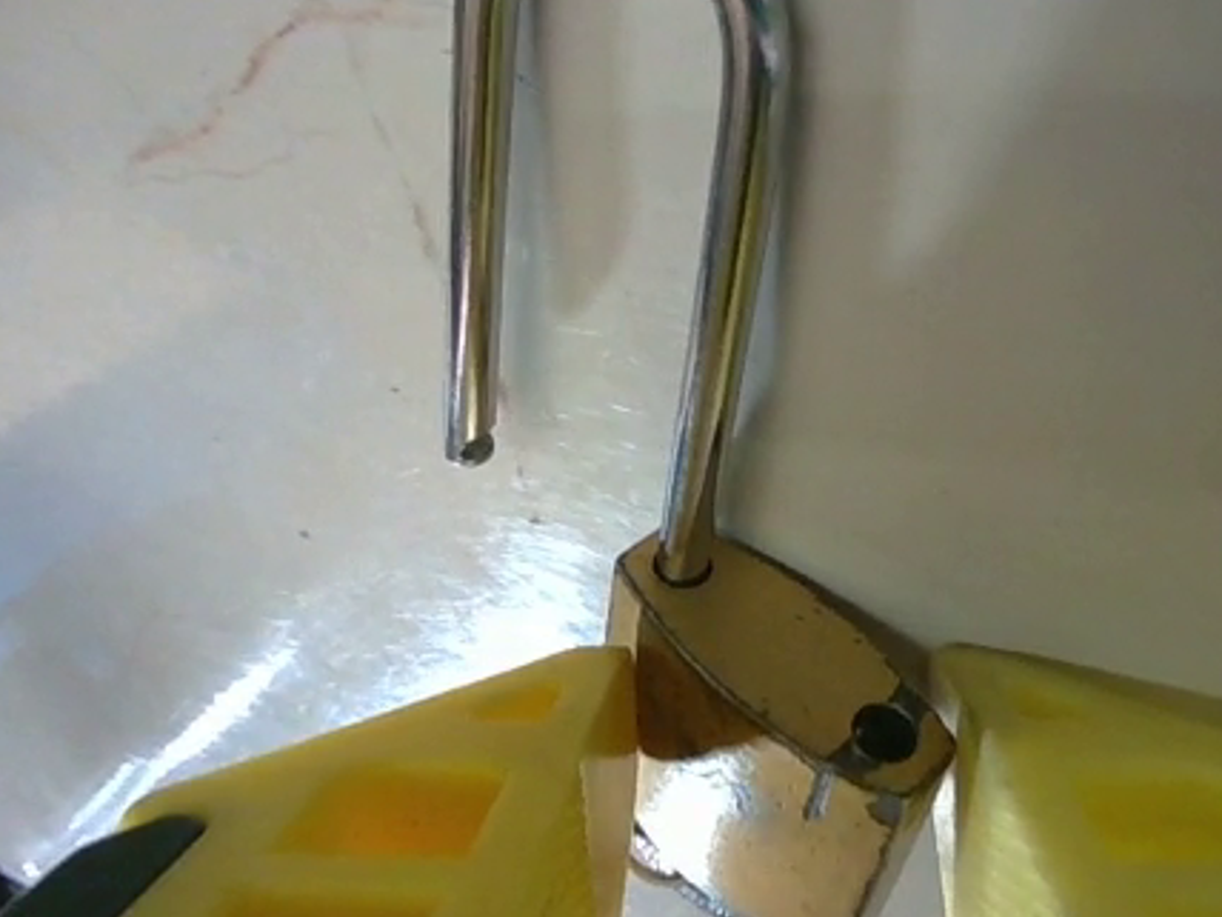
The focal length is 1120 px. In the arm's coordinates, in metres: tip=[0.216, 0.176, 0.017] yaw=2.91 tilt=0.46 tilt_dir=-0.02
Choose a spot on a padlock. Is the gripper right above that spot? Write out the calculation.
Padlock: at (743, 678)
Going straight down, the gripper lands at: (795, 702)
Gap right in the picture ≈ -0.001 m
Gap up in the picture ≈ 0.009 m
Picture right, in the arm's axes = (cos(yaw), sin(yaw)) = (cos(2.91), sin(2.91)) = (-0.973, 0.230)
Picture up, in the arm's axes = (-sin(yaw), cos(yaw)) = (-0.230, -0.973)
Move = gap right × picture right + gap up × picture up = -0.001 × (-0.973, 0.230) + 0.009 × (-0.230, -0.973) = (-0.001, -0.009) m
Goal = tip + move = (0.216, 0.176) + (-0.001, -0.009) = (0.215, 0.167) m
Distance to move = √((-0.001)² + (-0.009)²) = 0.009 m
Lined up (within 0.02 m)? 0.009 < 0.02, so yes
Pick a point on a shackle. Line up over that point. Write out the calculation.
Shackle: at (738, 215)
Going straight down, the gripper lands at: (795, 702)
Gap right in the picture ≈ -0.005 m
Gap up in the picture ≈ 0.044 m
Picture right, in the arm's axes = (cos(yaw), sin(yaw)) = (cos(2.91), sin(2.91)) = (-0.973, 0.230)
Picture up, in the arm's axes = (-sin(yaw), cos(yaw)) = (-0.230, -0.973)
Move = gap right × picture right + gap up × picture up = -0.005 × (-0.973, 0.230) + 0.044 × (-0.230, -0.973) = (-0.005, -0.044) m
Goal = tip + move = (0.216, 0.176) + (-0.005, -0.044) = (0.211, 0.132) m
Distance to move = √((-0.005)² + (-0.044)²) = 0.044 m
Lined up already (within 0.02 m)? 0.044 ≥ 0.02, so no
